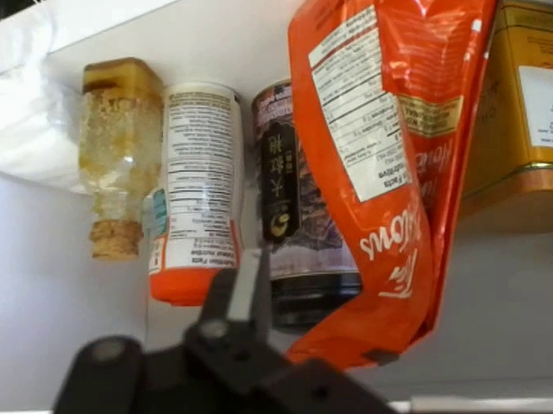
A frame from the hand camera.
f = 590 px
Guess how far the packet seen at (384, 126) is from the lens. Measure in centimetres. Just the number. 24.6
In the actual world, the white bottle seen at (200, 175) is how far from the packet seen at (384, 126)? Measure in centimetres. Just the number. 15.8
whether the surface at (444, 56) is farther from the viewer than the white bottle seen at (200, 175) No.
